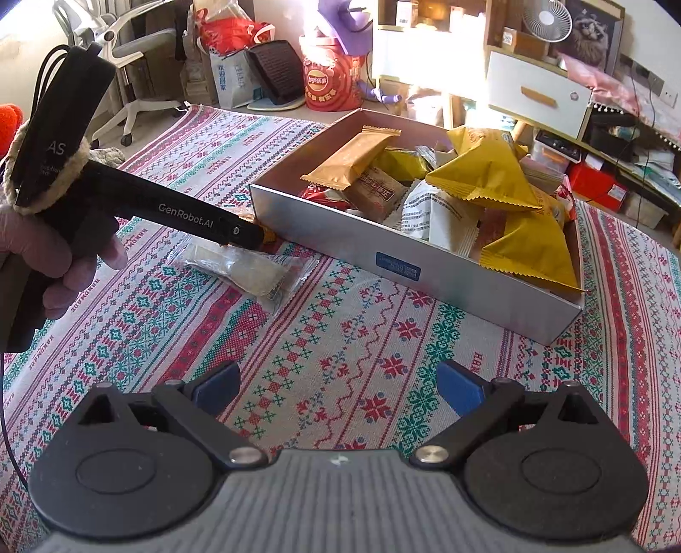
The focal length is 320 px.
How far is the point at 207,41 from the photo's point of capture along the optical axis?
3.512 ft

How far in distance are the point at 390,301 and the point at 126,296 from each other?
214 millimetres

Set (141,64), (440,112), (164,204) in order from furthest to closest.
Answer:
(141,64) > (440,112) > (164,204)

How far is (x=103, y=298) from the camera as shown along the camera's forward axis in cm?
22.1

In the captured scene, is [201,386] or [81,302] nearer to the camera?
[201,386]

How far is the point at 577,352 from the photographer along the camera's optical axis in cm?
18.3

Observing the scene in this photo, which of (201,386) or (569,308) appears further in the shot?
(569,308)

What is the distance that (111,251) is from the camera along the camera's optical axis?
15.1 cm

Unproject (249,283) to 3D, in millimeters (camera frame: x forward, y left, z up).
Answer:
(219, 63, 4)

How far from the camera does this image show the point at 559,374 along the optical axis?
17.5cm

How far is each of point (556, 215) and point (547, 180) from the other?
0.250 ft

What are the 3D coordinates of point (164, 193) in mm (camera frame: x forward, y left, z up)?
(137, 86, 48)

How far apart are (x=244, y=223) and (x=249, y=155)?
211 mm

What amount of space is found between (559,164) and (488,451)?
124.8 cm

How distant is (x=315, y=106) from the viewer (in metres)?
1.22

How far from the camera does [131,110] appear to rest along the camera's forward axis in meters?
1.23

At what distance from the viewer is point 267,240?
252mm

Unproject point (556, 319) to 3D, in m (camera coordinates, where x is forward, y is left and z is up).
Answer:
(0.168, -0.141, -0.019)

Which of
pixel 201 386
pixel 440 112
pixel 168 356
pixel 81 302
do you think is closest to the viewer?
pixel 201 386

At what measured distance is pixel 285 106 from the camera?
124.0 cm

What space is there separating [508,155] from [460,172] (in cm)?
3.5

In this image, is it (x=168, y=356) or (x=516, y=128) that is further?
(x=516, y=128)

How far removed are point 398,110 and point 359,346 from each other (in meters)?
1.16
